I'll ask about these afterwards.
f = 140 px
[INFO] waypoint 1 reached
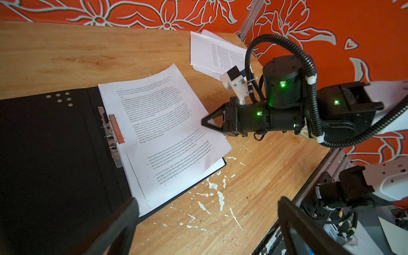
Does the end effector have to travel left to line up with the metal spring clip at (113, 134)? Yes
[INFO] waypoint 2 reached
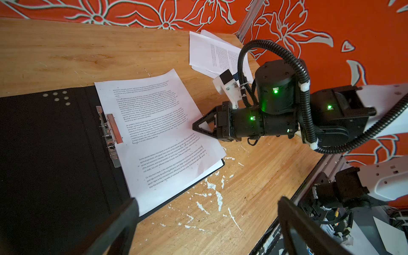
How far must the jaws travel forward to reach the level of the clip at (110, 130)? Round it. 0.21 m from the fingertips.
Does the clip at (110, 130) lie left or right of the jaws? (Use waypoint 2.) For the clip at (110, 130), it's left.
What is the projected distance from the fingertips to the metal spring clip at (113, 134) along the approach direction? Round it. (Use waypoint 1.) Close to 0.21 m.
